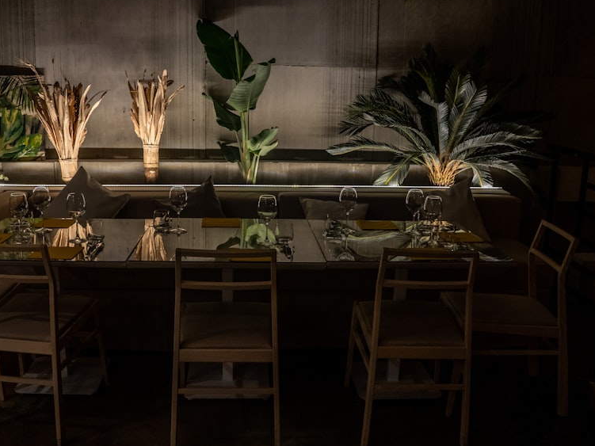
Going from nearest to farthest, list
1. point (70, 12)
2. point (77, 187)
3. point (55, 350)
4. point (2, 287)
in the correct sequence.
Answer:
1. point (55, 350)
2. point (2, 287)
3. point (77, 187)
4. point (70, 12)

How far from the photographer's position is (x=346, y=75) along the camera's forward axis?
18.7 ft

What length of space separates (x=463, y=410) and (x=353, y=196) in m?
1.17

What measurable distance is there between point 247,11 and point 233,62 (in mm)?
607

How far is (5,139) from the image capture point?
17.4 feet

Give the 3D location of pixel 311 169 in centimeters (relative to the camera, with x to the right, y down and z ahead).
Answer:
(11, -41, 556)

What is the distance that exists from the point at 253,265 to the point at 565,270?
1377mm

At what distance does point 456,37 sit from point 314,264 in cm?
342

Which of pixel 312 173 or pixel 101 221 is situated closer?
pixel 101 221

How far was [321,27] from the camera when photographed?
564 centimetres

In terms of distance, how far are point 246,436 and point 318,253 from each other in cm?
87

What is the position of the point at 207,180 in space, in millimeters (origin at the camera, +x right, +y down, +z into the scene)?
(-599, -284, 4687)

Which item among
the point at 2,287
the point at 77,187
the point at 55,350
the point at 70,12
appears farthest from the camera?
the point at 70,12

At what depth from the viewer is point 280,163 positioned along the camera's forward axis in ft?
18.1

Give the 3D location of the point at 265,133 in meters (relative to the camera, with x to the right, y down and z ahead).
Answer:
(-0.25, -0.68, 5.36)

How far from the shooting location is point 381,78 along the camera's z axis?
226 inches

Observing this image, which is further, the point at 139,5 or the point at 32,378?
the point at 139,5

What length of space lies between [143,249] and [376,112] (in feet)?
9.23

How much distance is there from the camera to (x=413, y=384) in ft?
9.88

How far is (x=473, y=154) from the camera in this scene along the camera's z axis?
17.8 ft

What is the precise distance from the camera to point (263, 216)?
3670 mm

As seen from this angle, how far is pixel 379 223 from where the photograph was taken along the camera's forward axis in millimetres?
3851

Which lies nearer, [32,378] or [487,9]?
[32,378]
